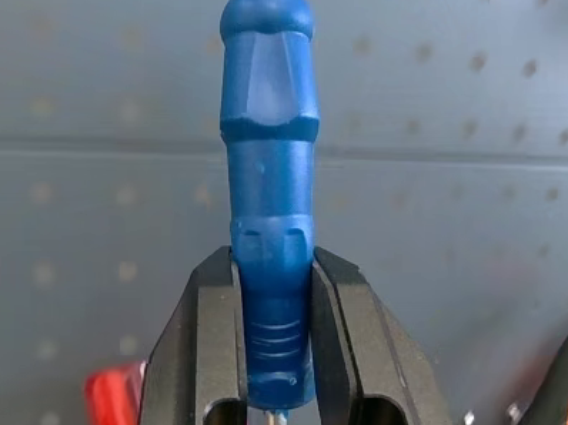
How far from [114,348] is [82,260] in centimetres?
3.0

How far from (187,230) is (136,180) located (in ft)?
0.069

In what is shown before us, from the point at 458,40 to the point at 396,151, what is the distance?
0.134 ft

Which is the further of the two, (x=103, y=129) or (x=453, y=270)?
(x=453, y=270)

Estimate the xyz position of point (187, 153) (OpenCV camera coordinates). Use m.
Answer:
(-0.028, -0.017, 0.162)

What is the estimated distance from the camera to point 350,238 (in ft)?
0.618

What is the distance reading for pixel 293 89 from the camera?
0.110 metres

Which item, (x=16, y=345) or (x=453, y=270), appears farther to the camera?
(x=453, y=270)

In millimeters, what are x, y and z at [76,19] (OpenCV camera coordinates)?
(-53, -49, 144)

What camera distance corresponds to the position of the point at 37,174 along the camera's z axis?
0.484ft

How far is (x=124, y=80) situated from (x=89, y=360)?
0.082 metres

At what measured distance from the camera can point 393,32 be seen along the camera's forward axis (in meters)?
0.179

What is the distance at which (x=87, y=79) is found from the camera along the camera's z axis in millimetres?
148

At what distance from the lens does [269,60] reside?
0.111m

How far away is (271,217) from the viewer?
0.374ft

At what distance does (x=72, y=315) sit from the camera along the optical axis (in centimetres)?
15.8

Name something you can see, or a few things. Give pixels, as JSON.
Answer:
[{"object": "small blue-handled screwdriver", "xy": [270, 164]}]
